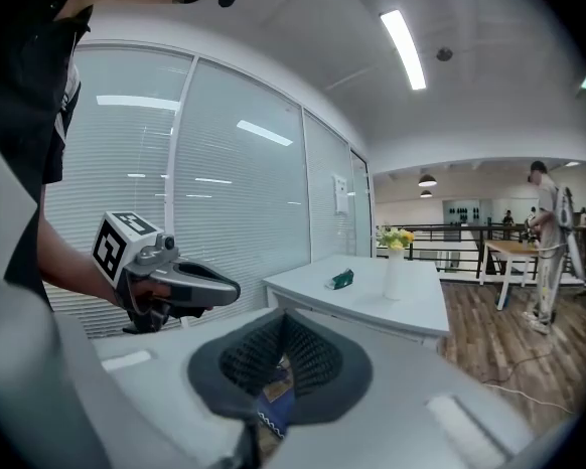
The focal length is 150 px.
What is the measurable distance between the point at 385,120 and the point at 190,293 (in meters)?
4.163

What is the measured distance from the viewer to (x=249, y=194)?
0.988 meters

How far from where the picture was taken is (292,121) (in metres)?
1.314

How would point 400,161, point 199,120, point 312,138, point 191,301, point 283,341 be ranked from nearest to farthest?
1. point 283,341
2. point 191,301
3. point 199,120
4. point 312,138
5. point 400,161

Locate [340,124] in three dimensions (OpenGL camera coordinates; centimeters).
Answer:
(79.6, 179.6, -211.1)

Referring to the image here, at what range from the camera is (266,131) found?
1.088 m

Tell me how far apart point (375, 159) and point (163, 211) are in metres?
3.771

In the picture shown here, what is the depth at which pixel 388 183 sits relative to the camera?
4445 mm

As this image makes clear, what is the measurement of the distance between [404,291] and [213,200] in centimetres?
116.5

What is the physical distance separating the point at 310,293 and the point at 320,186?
3.880ft

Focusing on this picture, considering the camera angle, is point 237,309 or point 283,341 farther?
point 237,309

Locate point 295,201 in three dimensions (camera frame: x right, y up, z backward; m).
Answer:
(0.023, 0.285, -1.304)

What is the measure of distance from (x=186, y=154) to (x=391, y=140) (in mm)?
3696

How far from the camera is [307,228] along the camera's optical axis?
1416 mm

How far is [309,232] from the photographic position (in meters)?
1.436

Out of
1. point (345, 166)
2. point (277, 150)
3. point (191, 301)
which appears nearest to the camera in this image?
point (191, 301)

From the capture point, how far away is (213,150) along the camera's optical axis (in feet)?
2.640

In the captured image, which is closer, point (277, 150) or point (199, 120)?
point (199, 120)

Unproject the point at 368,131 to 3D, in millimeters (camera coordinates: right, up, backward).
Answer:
(1764, 2389, -2944)

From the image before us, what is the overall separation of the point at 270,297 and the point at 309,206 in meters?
0.889

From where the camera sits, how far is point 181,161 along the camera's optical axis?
0.675 m

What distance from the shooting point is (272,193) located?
112.8 cm

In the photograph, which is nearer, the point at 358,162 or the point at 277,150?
the point at 277,150
